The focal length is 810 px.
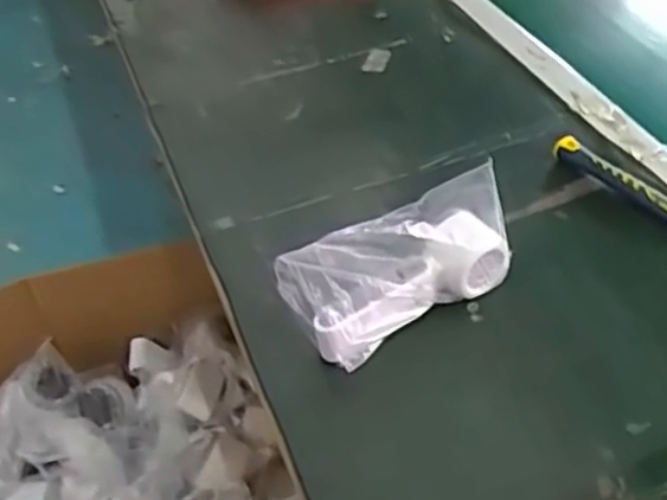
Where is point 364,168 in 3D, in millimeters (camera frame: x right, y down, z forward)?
(30, -79, 787)

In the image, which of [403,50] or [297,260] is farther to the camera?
[403,50]

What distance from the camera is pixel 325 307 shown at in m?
0.589

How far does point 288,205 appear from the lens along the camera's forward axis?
764 mm

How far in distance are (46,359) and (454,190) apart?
1.691 feet

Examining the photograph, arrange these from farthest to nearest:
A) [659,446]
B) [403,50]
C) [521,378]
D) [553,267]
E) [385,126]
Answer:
[403,50]
[385,126]
[553,267]
[521,378]
[659,446]

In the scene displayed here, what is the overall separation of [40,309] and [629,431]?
27.22 inches

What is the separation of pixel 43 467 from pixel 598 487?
0.597 metres

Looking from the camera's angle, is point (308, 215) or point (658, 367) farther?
point (308, 215)

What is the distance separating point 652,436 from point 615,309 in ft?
0.387

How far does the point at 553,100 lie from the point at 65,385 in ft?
2.021

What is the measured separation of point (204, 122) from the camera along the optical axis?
2.979 ft

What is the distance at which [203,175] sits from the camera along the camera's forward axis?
2.701 feet

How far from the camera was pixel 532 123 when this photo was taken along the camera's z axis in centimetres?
81.2

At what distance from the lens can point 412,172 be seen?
30.84 inches

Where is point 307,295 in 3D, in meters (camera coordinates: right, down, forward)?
(-0.019, 0.033, 0.588)

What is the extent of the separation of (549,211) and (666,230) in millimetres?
104

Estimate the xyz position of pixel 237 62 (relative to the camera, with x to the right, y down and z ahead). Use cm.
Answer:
(-11.3, -22.3, 97.6)

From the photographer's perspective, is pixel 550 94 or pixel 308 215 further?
pixel 550 94

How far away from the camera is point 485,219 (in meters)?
0.646

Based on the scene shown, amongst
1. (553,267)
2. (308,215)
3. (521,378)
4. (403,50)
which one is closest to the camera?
(521,378)

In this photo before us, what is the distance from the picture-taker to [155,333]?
994 mm

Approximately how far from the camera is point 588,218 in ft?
2.316
